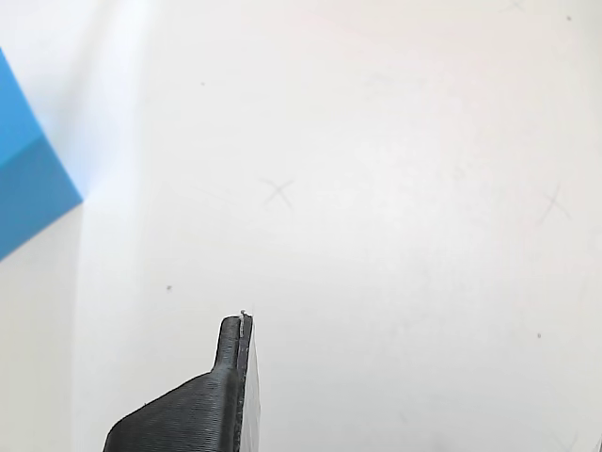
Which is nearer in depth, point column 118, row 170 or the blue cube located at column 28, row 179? The blue cube located at column 28, row 179.
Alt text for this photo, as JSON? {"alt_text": "A black gripper finger over a white surface with faint crosses, and part of a blue block at the left."}
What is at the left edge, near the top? A blue block
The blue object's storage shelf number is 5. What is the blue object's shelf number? 5
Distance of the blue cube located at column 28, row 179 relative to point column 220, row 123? 8.2 cm.
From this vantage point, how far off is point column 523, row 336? 21.9 cm.
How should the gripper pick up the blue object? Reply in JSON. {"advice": "Move left until the object is fully in view, line the jaws up with two opposite sides, then close gently."}
